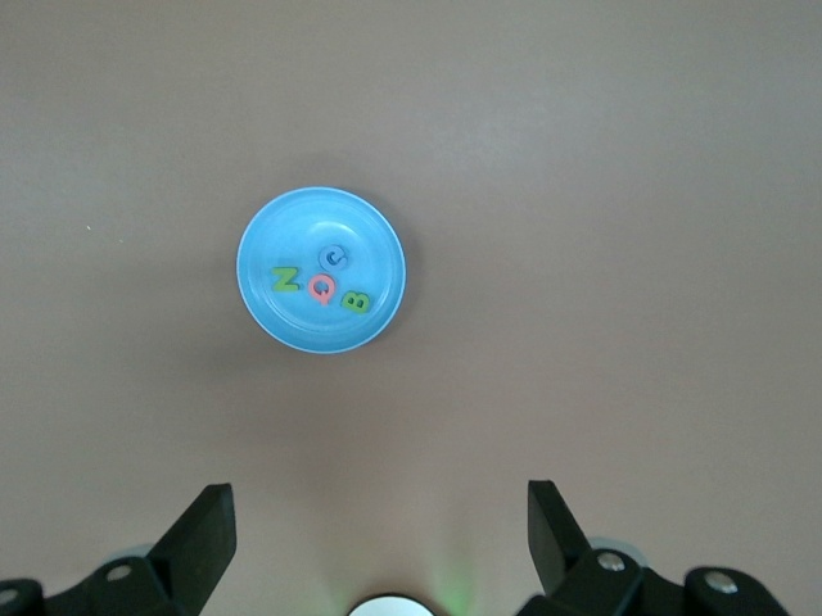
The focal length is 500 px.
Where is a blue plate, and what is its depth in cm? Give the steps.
Location: (321, 259)
Edge pixels: (238, 270), (405, 270)
Size in the image = 405 - 238 = 167 px
True size: about 19.6 cm
Distance = focal length * true size / size in the image = 500 * 19.6 / 167 = 58.7 cm
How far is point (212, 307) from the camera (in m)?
0.62
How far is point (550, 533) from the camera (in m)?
0.12
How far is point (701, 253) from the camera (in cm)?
60.3
